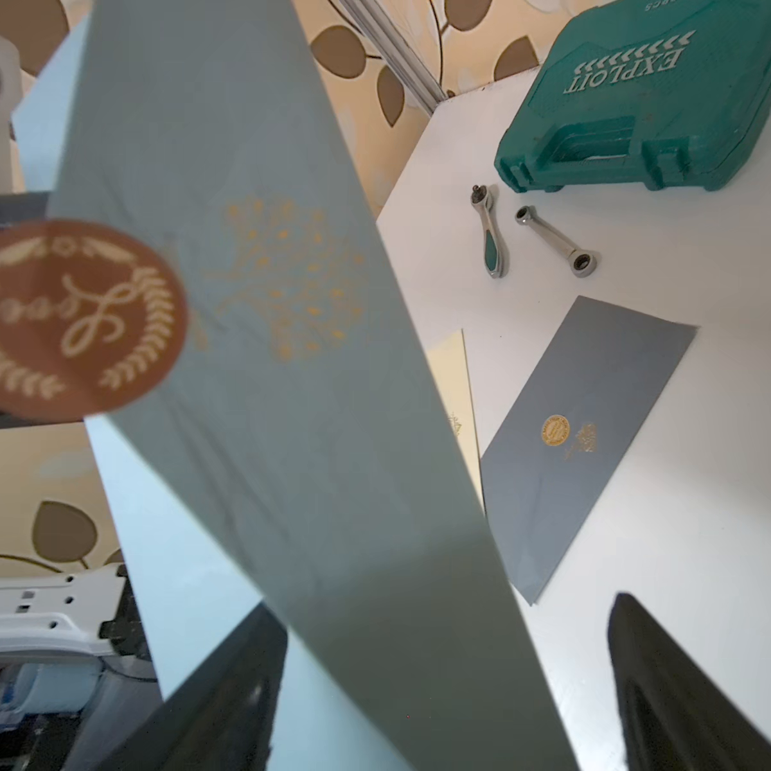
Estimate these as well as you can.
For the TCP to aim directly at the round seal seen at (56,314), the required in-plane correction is 6.1 centimetres to the left and 6.6 centimetres up.
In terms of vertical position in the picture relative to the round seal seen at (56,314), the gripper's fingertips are further down.
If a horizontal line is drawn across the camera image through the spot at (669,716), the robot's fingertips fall above it.
